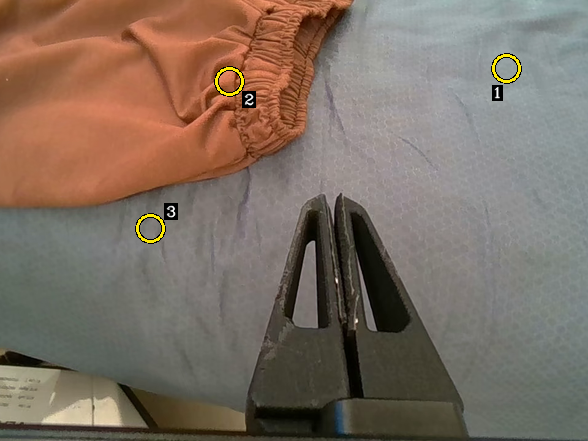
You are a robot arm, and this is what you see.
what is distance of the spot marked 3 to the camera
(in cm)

28.1 centimetres

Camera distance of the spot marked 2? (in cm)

28.1 centimetres

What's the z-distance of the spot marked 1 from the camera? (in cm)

31.9 centimetres

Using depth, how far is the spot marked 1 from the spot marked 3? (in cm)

30.6 centimetres

